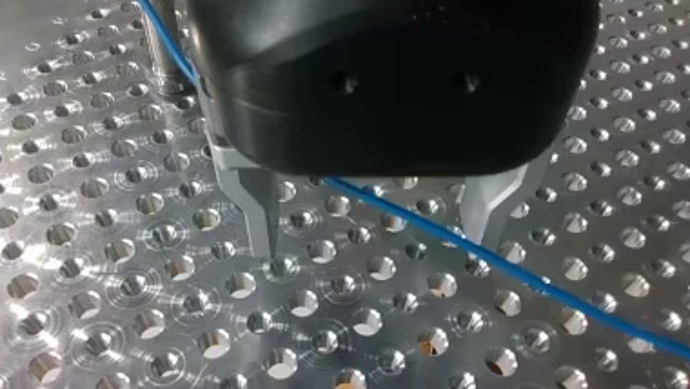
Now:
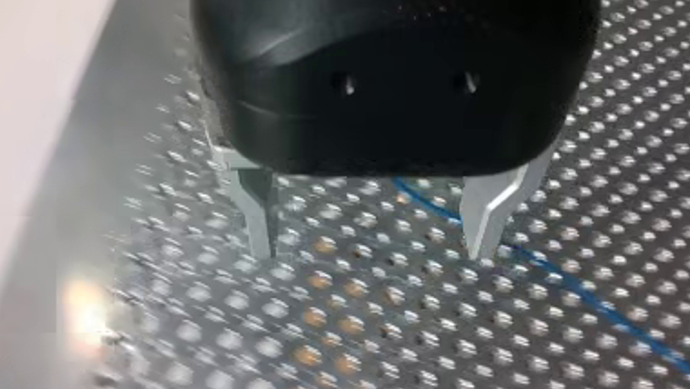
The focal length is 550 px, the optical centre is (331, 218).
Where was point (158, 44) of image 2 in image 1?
[26, 8]
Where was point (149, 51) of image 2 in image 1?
[10, 15]
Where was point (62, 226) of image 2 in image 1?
out of view
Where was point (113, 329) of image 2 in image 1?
out of view
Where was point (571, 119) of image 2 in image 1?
[629, 123]
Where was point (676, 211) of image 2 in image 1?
out of view
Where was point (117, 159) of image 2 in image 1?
out of view
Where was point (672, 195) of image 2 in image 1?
out of view
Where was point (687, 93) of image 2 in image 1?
out of view
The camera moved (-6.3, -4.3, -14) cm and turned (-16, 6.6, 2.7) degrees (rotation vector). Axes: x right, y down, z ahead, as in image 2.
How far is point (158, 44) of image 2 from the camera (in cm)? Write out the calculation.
In image 1: (26, 8)
Lens distortion: small
With the camera's turn undone = (26, 8) rotated by (16, -6.6, -2.7) degrees = (-144, -203)
Shift in x = -144 - 158 = -302 px
Pixels from centre = -144 - 331 = -475 px
Depth = (focal length * move right - pixels from centre * move ahead) / shift = (550 * (-6.3) - (-475) * (-14)) / (-302) = (-3465 - 6650) / (-302) = -10115 / (-302) = 33.5 cm
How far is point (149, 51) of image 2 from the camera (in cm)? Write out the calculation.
In image 1: (10, 15)
Lens distortion: small
With the camera's turn undone = (10, 15) rotated by (16, -6.6, -2.7) degrees = (-164, -193)
Shift in x = -164 - 149 = -313 px
Pixels from centre = -164 - 331 = -495 px
Depth = (focal length * move right - pixels from centre * move ahead) / shift = (550 * (-6.3) - (-495) * (-14)) / (-313) = (-3465 - 6930) / (-313) = -10395 / (-313) = 33.2 cm
